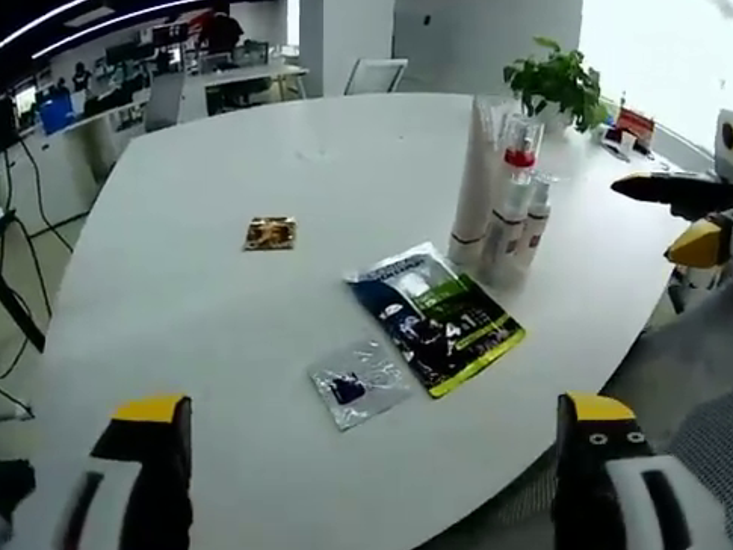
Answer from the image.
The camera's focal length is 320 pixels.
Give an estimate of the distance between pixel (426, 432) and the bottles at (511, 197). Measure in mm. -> 214
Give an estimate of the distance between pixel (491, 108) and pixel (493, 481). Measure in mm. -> 305
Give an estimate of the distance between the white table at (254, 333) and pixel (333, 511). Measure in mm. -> 170
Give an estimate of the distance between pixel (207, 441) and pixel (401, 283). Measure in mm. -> 234
